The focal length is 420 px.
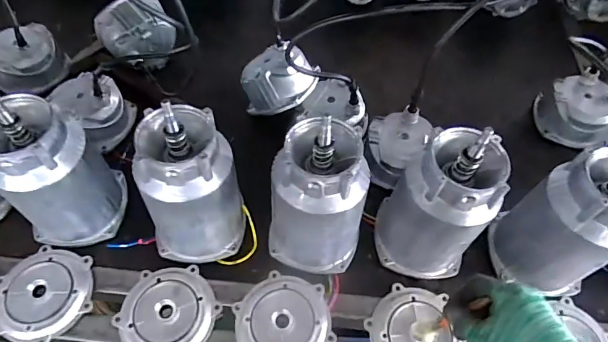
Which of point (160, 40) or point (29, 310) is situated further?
point (160, 40)

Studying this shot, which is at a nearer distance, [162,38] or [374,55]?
[162,38]

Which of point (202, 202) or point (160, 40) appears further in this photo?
point (160, 40)

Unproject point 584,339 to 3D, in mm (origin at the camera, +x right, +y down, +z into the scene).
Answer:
(376, 226, 564)

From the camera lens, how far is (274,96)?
701 millimetres

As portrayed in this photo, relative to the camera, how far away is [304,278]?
61.0 cm

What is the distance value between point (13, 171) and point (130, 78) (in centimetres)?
35.5

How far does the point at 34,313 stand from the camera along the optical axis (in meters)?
0.56

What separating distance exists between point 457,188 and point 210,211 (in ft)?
0.96

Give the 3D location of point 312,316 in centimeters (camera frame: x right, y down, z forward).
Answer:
(1.2, 19.5, 56.1)

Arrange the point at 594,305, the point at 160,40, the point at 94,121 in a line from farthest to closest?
the point at 160,40, the point at 94,121, the point at 594,305

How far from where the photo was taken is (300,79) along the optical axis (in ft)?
2.35

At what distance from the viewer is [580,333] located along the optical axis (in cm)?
56.8

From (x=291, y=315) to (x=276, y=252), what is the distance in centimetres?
9.7

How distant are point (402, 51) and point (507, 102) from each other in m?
0.23

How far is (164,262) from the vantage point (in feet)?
2.01

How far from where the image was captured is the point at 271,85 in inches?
27.19

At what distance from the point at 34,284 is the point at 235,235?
0.906 ft

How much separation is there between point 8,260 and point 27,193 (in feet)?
0.59

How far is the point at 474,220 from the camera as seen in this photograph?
0.50 m

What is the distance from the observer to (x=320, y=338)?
0.55 m

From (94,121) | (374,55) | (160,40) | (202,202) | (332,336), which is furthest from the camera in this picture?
(374,55)

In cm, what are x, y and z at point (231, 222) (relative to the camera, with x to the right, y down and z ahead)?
(-10.1, 7.2, 58.6)
